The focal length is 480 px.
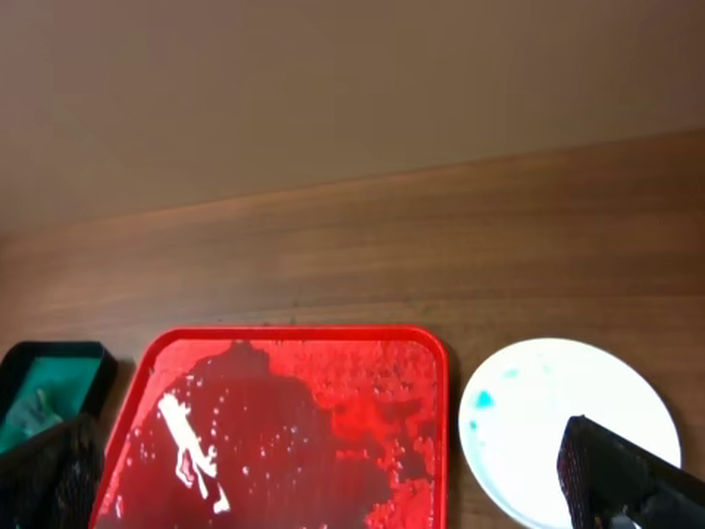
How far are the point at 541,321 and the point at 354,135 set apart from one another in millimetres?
357

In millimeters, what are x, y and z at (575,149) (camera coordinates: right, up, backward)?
(311, 162, -680)

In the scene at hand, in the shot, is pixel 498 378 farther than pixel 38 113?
No

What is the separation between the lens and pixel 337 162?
73.6 cm

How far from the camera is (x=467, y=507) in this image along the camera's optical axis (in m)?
0.45

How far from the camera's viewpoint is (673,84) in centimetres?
60.0

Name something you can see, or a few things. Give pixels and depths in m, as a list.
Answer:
- red tray [291, 334]: 0.602 m
- white plate [541, 412]: 0.480 m

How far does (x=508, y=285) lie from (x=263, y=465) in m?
0.35

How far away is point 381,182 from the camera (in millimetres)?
739

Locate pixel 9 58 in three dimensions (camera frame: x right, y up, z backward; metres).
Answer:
(-0.462, 0.278, -0.614)

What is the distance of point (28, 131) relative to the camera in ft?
2.35

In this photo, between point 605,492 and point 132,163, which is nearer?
point 605,492

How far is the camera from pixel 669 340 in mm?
498

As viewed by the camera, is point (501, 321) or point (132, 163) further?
point (132, 163)

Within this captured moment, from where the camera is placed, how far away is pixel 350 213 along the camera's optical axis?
71.7 centimetres

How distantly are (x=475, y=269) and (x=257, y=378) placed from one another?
30.3 centimetres

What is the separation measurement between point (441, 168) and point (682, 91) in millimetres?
309

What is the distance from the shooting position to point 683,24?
540 millimetres
